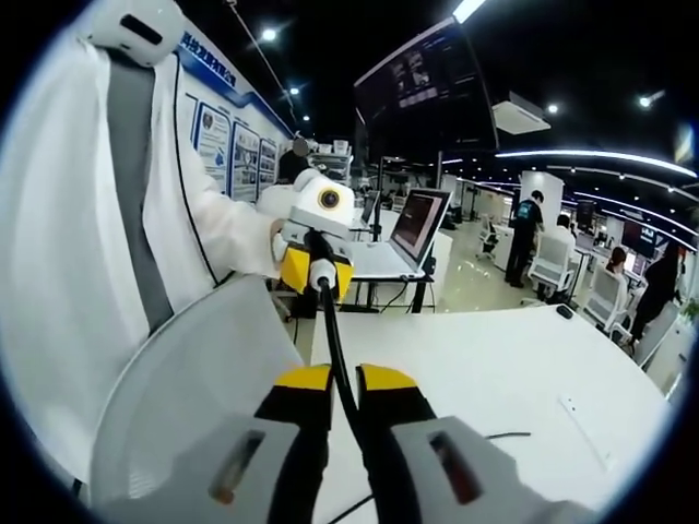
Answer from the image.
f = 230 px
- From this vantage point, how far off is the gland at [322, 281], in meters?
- The camera is 0.183 m from the gland at [322, 281].
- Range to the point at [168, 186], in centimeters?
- Roughly 21.4 cm from the viewpoint.
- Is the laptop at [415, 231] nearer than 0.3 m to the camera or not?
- No.
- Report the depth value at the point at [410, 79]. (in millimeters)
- The camera is 486 mm from the point at [410, 79].
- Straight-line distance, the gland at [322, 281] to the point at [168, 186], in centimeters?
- roughly 24.0 cm
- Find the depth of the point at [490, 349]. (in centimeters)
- Close to 51.0 cm.
